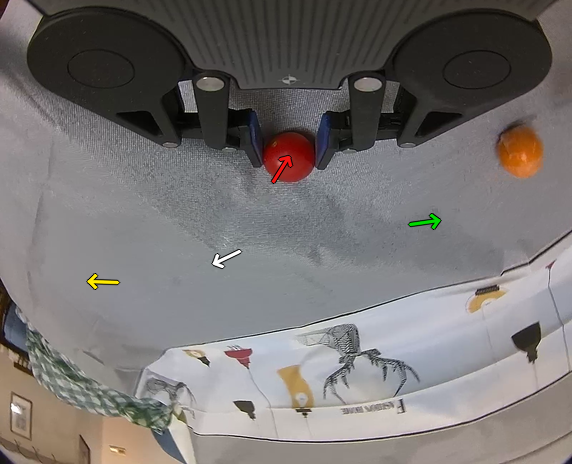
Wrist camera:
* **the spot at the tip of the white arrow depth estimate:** 247 mm
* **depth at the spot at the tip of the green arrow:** 196 mm
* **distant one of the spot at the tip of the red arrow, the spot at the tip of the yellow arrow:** the spot at the tip of the yellow arrow
